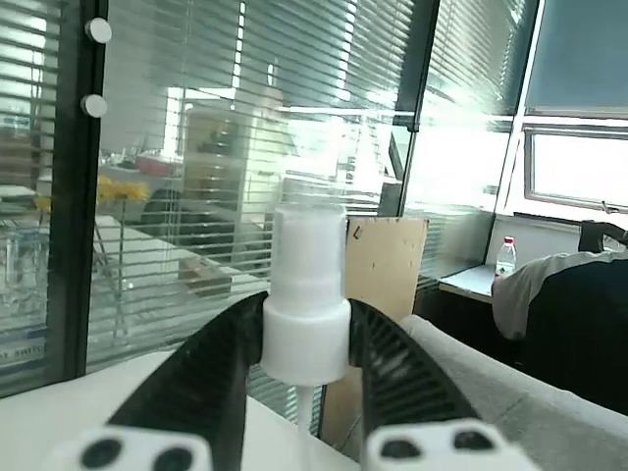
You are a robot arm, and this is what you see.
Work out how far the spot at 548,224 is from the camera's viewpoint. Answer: roughly 191.6 centimeters
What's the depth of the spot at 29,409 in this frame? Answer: roughly 60.9 centimeters
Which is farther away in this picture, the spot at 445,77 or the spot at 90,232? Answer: the spot at 445,77
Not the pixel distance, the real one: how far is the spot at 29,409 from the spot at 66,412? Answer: roughly 4.9 centimeters
